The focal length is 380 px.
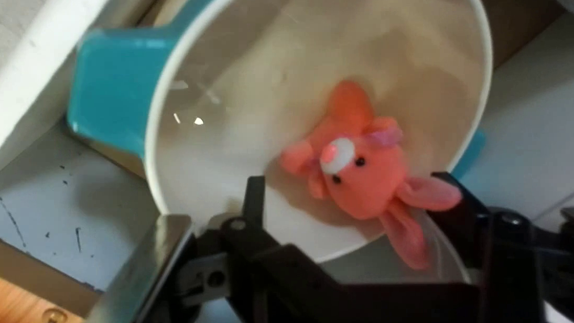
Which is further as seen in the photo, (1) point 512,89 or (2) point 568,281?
(1) point 512,89

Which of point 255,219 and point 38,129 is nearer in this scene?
point 255,219

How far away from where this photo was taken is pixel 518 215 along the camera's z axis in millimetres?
116

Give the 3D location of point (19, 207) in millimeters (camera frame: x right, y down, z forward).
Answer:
(-102, 18, 148)

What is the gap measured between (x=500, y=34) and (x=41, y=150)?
22.2cm

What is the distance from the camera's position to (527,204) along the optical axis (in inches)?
5.68

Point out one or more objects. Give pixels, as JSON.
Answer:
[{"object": "pink plush bunny", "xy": [364, 174]}]

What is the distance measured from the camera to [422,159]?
0.180 metres

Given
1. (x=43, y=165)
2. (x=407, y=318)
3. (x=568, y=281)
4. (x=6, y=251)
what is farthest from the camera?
(x=43, y=165)

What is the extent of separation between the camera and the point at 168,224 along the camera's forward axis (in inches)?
4.49

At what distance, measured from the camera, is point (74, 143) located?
0.192 meters

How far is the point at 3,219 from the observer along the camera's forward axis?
0.461 feet

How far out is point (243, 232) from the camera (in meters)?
0.111

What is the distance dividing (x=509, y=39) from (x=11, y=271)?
232 mm

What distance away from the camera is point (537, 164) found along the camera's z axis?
150 mm

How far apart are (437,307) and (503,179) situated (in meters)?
0.097

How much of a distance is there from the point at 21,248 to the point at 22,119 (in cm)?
5.0

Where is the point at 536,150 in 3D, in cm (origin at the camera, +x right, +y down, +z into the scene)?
(9.9, -0.5, 15.3)
